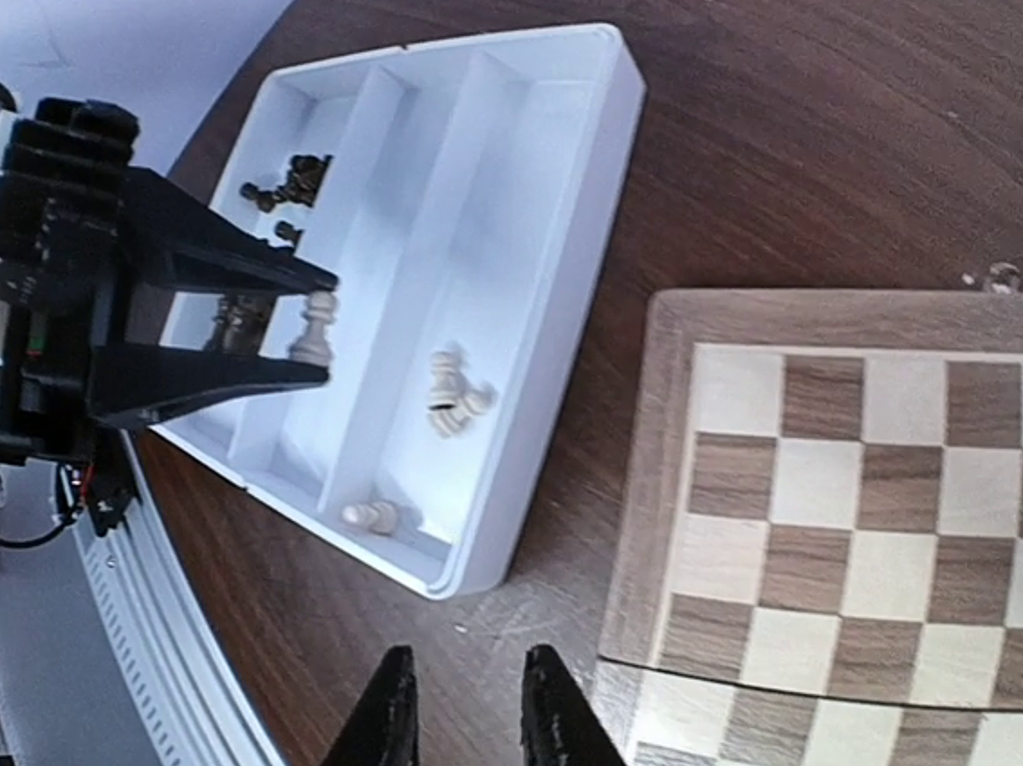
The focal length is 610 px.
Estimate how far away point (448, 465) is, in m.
0.29
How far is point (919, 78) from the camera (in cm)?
20.8
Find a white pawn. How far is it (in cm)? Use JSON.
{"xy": [309, 350], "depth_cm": 19.7}
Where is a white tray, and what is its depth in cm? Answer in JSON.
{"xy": [460, 215], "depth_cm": 32.3}
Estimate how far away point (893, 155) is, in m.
0.21
